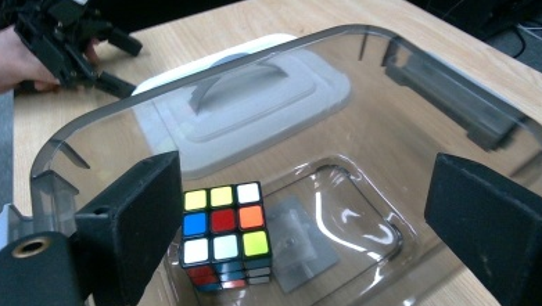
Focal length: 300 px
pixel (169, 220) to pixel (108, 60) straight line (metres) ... 0.434
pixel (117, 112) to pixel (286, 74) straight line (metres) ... 0.114
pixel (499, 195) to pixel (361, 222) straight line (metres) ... 0.203
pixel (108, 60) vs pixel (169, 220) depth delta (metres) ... 0.352
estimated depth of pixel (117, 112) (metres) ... 0.175
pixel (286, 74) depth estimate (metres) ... 0.219
